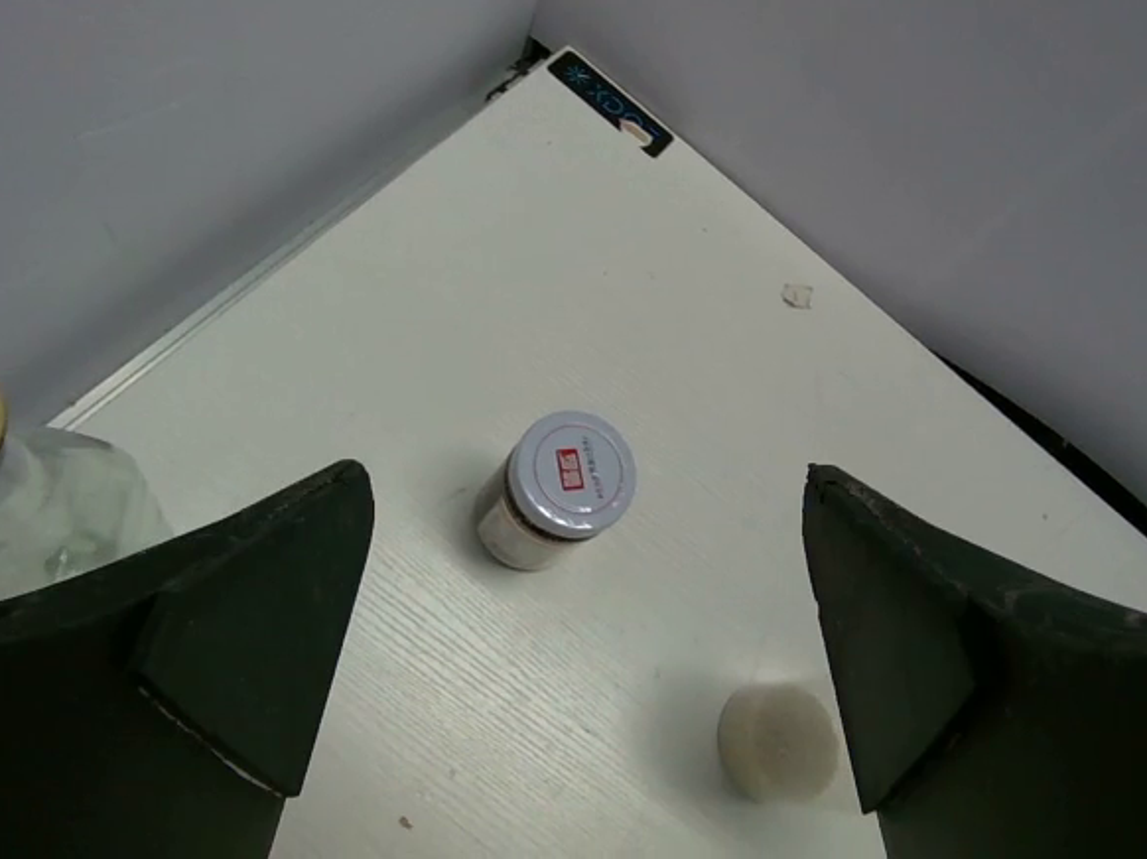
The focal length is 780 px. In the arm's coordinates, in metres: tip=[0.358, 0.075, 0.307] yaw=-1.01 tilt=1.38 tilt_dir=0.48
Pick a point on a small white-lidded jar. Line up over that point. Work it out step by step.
Small white-lidded jar: pixel (562, 485)
Going straight down, the gripper lands at: (370, 672)
Error right in the picture ~ 0.064 m
Error up in the picture ~ 0.076 m
Picture right, in the arm's axes = (cos(yaw), sin(yaw)) = (cos(-1.01), sin(-1.01)) = (0.532, -0.847)
Picture up, in the arm's axes = (-sin(yaw), cos(yaw)) = (0.847, 0.532)
Move = error right * picture right + error up * picture up = 0.064 * (0.532, -0.847) + 0.076 * (0.847, 0.532) = (0.098, -0.014) m
Goal = tip + move = (0.358, 0.075) + (0.098, -0.014) = (0.456, 0.061) m
Distance to move = sqrt(0.098**2 + (-0.014)**2) = 0.099 m
Lined up to begin with (within 0.02 m)? 0.099 >= 0.02, so no
